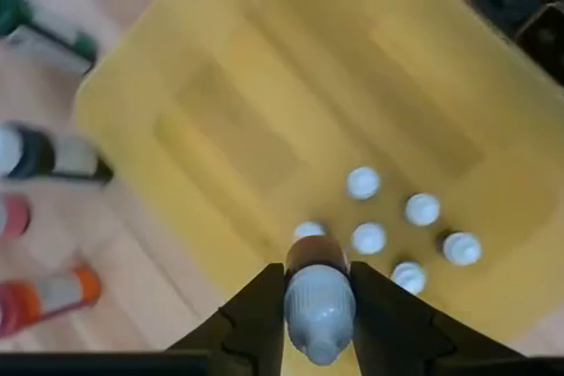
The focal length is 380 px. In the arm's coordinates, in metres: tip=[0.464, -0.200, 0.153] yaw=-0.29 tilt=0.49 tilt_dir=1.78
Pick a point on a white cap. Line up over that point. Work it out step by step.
White cap: at (317, 309)
Spot straight below the gripper: (320, 282)
Gap right in the picture ~ 0.004 m
Gap up in the picture ~ -0.002 m
Picture right, in the arm's axes = (cos(yaw), sin(yaw)) = (cos(-0.29), sin(-0.29)) = (0.958, -0.286)
Picture up, in the arm's axes = (-sin(yaw), cos(yaw)) = (0.286, 0.958)
Move = gap right * picture right + gap up * picture up = 0.004 * (0.958, -0.286) + (-0.002) * (0.286, 0.958) = (0.003, -0.003) m
New position = tip + move = (0.464, -0.200) + (0.003, -0.003) = (0.467, -0.203) m
Distance to move = sqrt(0.003**2 + (-0.003)**2) = 0.004 m
Lined up before the move (within 0.02 m)? 0.004 < 0.02, so yes
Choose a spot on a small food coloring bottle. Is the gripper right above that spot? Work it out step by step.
Small food coloring bottle: at (316, 262)
Spot straight below the gripper: (320, 282)
Gap right in the picture ~ 0.002 m
Gap up in the picture ~ 0.007 m
Picture right, in the arm's axes = (cos(yaw), sin(yaw)) = (cos(-0.29), sin(-0.29)) = (0.958, -0.286)
Picture up, in the arm's axes = (-sin(yaw), cos(yaw)) = (0.286, 0.958)
Move = gap right * picture right + gap up * picture up = 0.002 * (0.958, -0.286) + 0.007 * (0.286, 0.958) = (0.004, 0.006) m
New position = tip + move = (0.464, -0.200) + (0.004, 0.006) = (0.468, -0.194) m
Distance to move = sqrt(0.004**2 + 0.006**2) = 0.007 m
Lined up (within 0.02 m)? 0.007 < 0.02, so yes
